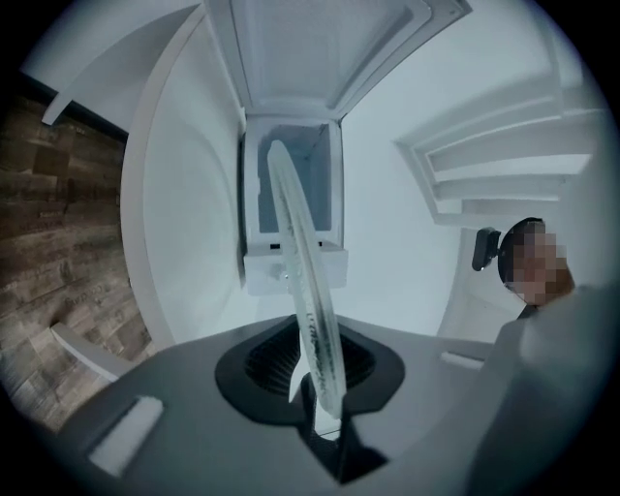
what depth is the spot at column 414, row 280 at
In millimeters, please. Digits only.
925

Camera distance of the spot at column 414, row 187 in millimeters? Digits only.
815

depth of the spot at column 371, row 263
In millimeters, please. Digits only.
812

How far does the camera sit from the spot at column 385, row 225 in millimeters? Digits only.
797

Given 700 millimetres, is the spot at column 323, row 133 nearer the camera than that?
Yes

Can you tell how far the spot at column 431, row 191 is from the camera in millimeters? Digits only.
861

Does the spot at column 368, row 116 lie beyond 400 millimetres of the camera?
Yes

